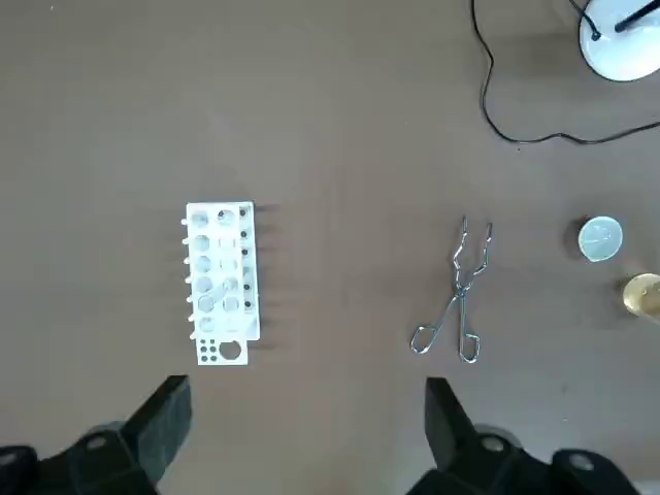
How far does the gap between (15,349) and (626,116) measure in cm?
102.6

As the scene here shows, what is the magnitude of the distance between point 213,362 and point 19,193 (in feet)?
1.34

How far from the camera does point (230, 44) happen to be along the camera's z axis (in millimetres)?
576

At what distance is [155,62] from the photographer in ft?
1.91

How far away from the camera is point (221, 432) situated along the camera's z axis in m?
0.68

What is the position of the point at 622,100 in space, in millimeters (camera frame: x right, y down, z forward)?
(426, -224, 581)

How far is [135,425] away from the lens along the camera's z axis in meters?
0.11

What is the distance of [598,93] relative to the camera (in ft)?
1.90

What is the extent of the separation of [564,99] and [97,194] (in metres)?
0.72

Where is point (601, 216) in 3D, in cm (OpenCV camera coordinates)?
(41.5, -5.7, 60.9)

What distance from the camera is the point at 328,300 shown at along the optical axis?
2.089ft

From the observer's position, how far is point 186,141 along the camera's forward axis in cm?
59.9

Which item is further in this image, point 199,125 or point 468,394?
point 468,394

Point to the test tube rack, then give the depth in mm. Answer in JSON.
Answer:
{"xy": [220, 283], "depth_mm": 540}

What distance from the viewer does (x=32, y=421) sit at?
67.9cm

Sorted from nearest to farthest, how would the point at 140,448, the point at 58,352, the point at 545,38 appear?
the point at 140,448 < the point at 545,38 < the point at 58,352

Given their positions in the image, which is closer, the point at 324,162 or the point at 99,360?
the point at 324,162

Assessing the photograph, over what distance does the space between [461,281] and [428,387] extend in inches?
20.75
